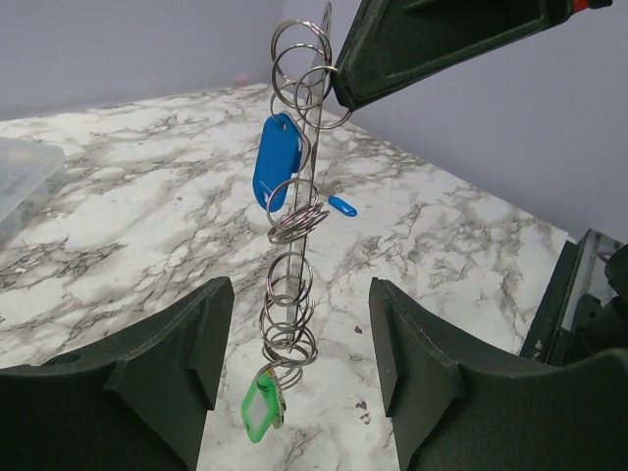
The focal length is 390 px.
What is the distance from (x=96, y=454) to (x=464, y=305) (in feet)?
1.42

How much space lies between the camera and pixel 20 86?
544 millimetres

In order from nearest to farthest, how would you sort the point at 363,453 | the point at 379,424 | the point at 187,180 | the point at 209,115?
1. the point at 363,453
2. the point at 379,424
3. the point at 187,180
4. the point at 209,115

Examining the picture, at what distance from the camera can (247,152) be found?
24.28 inches

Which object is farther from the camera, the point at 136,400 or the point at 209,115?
the point at 209,115

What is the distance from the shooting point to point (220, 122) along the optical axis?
2.247ft

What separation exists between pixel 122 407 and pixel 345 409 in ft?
0.90

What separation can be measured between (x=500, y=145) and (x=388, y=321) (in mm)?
667

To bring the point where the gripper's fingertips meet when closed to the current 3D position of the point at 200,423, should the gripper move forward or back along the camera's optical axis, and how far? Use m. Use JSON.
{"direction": "back", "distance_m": 0.037}

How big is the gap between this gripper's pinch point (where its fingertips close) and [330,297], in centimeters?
26.1

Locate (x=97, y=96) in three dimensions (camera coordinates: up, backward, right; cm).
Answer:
(23.9, -63.5, -36.6)

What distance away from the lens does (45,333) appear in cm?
30.7

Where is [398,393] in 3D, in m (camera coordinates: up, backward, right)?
(-0.040, -0.101, 0.021)

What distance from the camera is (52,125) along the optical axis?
556mm

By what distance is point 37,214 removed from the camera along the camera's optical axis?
408 mm

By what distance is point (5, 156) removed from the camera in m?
0.41

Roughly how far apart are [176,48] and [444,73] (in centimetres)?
49.1

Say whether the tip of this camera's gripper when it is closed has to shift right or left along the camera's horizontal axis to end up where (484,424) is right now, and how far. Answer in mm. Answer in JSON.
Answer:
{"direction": "right", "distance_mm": 31}

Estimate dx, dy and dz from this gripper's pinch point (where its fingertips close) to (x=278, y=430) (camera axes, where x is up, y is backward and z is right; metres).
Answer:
(-0.124, -0.139, -0.023)

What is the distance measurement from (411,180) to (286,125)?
54.9 centimetres

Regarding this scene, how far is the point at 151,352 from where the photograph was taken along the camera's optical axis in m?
0.08

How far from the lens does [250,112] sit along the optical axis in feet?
2.45

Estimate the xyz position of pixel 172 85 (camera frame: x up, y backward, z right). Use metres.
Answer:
(0.296, -0.733, -0.279)

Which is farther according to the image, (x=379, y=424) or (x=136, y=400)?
(x=379, y=424)

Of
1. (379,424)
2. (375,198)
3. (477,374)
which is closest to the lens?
(477,374)

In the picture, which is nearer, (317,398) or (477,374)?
(477,374)

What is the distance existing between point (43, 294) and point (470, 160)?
0.68 meters
